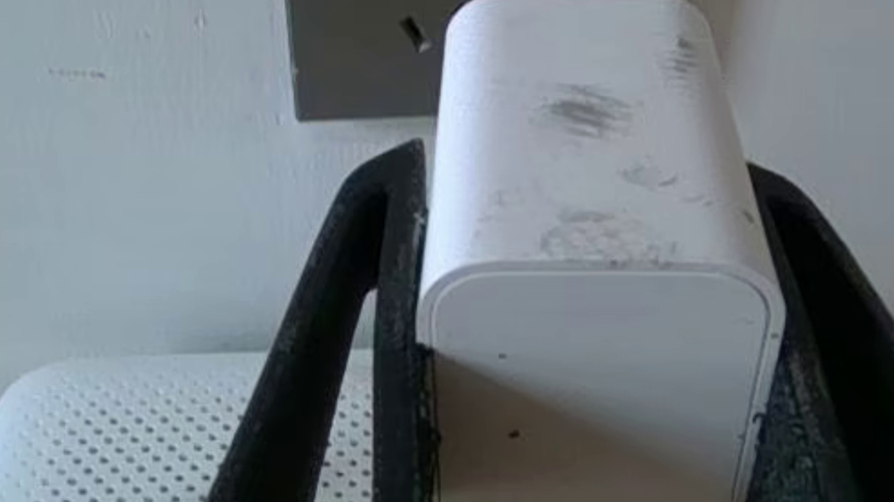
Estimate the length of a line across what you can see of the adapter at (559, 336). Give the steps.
Physical span ~ 3.0 cm
Edge pixels: (417, 336), (780, 336)
Span in the image = 780 - 417 = 363 px
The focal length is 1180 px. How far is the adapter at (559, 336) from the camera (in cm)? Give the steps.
Distance from the camera = focal length * physical span / span in the image = 1180 * 3.0 / 363 = 9.8 cm
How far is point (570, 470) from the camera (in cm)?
10.8
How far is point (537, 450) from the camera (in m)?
0.106
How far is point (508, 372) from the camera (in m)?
0.101
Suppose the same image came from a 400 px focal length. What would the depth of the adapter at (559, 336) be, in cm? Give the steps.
Distance from the camera = focal length * physical span / span in the image = 400 * 3.0 / 363 = 3.3 cm
